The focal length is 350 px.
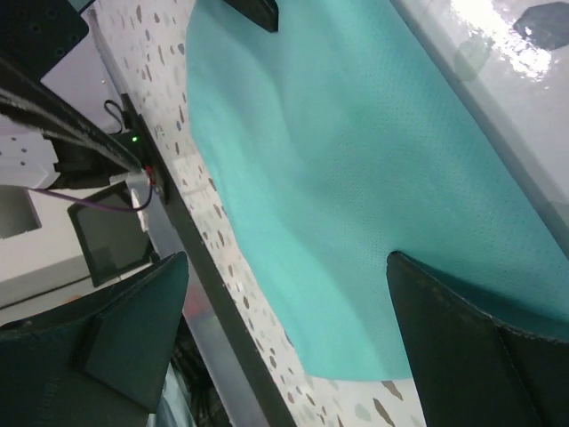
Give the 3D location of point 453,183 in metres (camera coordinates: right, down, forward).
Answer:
(0.050, -0.011, 0.108)

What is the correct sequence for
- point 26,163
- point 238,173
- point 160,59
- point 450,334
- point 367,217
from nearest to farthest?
point 450,334, point 367,217, point 238,173, point 160,59, point 26,163

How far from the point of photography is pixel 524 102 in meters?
0.091

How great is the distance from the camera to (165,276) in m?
0.124

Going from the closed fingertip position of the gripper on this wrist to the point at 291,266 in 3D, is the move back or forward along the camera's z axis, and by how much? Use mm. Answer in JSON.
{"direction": "forward", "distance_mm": 71}

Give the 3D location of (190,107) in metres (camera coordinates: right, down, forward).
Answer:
(-0.077, -0.085, 0.265)

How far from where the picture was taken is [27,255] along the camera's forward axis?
2.016 metres

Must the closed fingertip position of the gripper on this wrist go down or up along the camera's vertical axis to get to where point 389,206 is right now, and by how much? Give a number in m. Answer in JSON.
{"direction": "up", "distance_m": 0.023}

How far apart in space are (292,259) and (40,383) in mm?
160

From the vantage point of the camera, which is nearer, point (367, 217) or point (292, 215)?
point (367, 217)

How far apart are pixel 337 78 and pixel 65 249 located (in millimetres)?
2442

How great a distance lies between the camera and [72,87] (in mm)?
737

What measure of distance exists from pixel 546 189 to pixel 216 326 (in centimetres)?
54.6

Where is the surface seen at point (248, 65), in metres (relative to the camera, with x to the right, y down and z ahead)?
(-0.023, -0.082, 0.187)

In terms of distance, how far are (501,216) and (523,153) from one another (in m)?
0.018

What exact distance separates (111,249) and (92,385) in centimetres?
176.3

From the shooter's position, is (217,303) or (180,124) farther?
(217,303)

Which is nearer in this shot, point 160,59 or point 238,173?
point 238,173

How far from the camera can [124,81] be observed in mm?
575

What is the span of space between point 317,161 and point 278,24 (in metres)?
0.064

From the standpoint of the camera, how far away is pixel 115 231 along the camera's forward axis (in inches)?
65.38

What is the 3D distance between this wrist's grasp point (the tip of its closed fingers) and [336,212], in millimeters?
34

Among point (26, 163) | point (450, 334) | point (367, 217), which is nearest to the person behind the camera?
point (450, 334)

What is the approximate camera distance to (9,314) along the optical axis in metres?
2.135

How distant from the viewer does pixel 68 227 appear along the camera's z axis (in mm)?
2032

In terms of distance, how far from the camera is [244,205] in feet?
0.819

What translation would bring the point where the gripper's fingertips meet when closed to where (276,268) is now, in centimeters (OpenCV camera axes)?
(-0.9, 1.6, 9.0)
